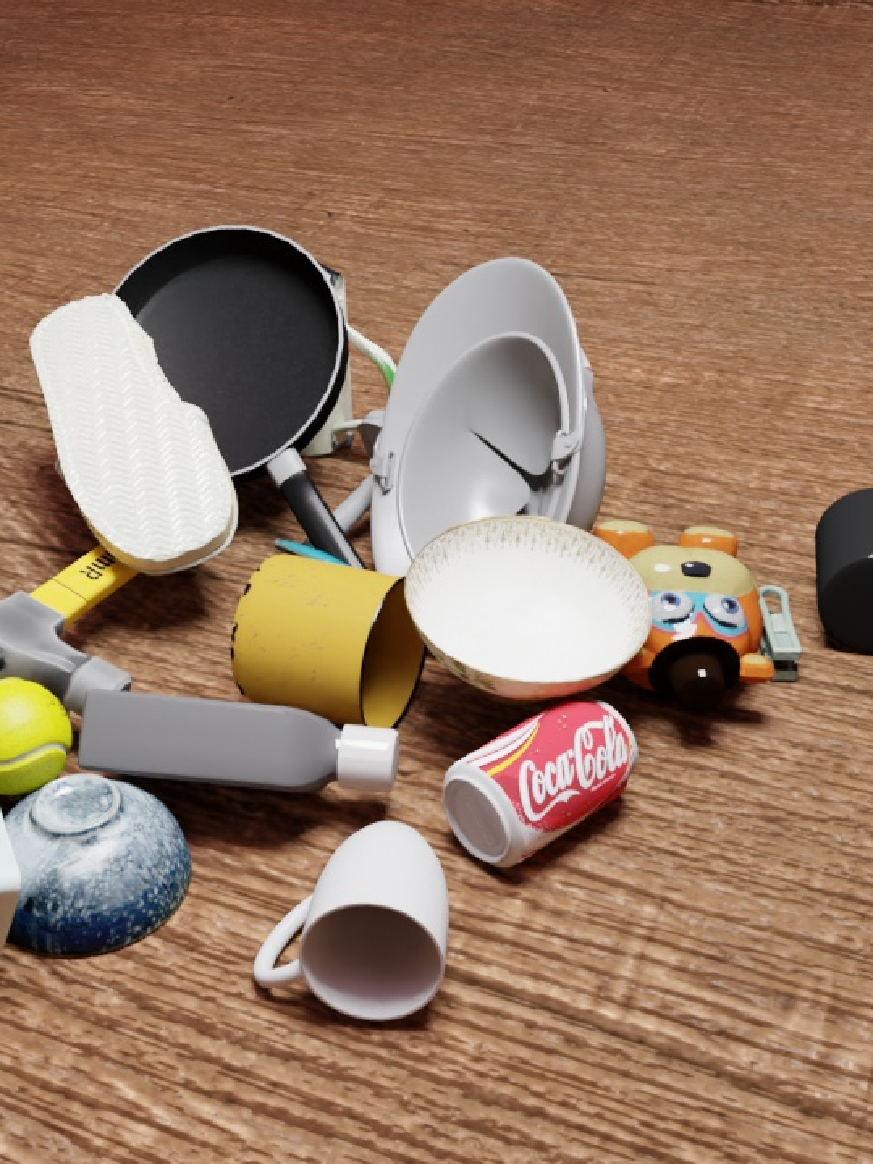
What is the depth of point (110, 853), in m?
0.778
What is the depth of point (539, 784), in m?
0.803
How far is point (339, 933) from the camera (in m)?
0.724
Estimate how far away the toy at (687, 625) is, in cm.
94.9
